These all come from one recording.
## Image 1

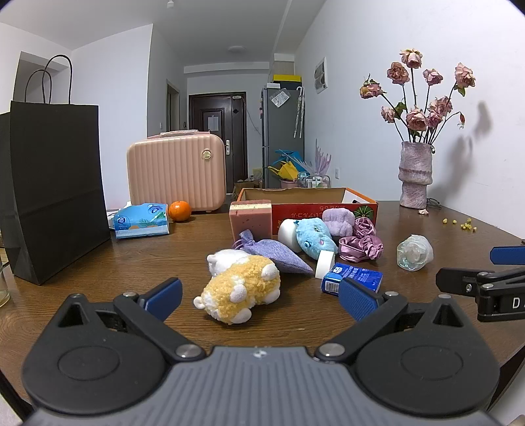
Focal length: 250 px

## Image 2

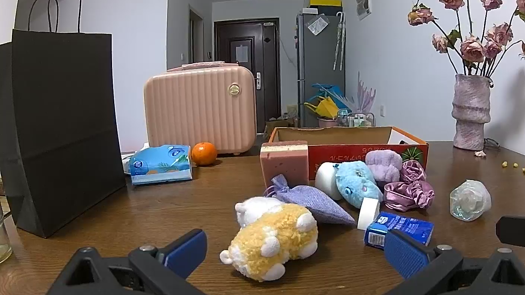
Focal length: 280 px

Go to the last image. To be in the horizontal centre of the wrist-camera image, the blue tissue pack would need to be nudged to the right.
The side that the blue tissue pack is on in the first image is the left.
